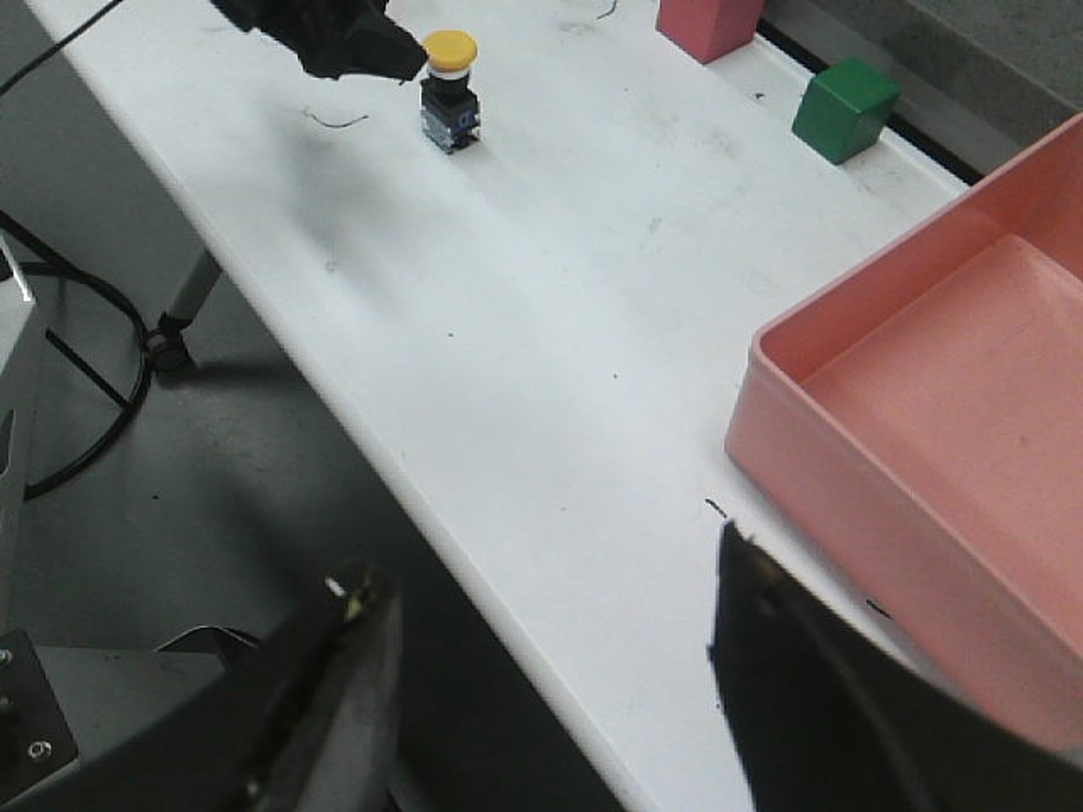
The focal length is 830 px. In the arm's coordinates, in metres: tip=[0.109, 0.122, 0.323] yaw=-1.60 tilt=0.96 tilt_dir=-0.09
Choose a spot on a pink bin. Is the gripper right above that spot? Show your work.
Pink bin: at (907, 418)
Spot straight below the gripper: below the image
Error right in the image: about 0.241 m
Error up in the image: about 0.226 m
Image right, in the arm's axes = (cos(yaw), sin(yaw)) = (cos(-1.60), sin(-1.60)) = (-0.029, -1.000)
Image up, in the arm's axes = (-sin(yaw), cos(yaw)) = (1.000, -0.029)
Move = error right * image right + error up * image up = 0.241 * (-0.029, -1.000) + 0.226 * (1.000, -0.029) = (0.219, -0.248) m
Target = tip + move = (0.109, 0.122) + (0.219, -0.248) = (0.328, -0.126) m
Length of the move = sqrt(0.219^2 + (-0.248)^2) = 0.331 m
Lined up (within 0.02 m)? 0.331 >= 0.02, so no
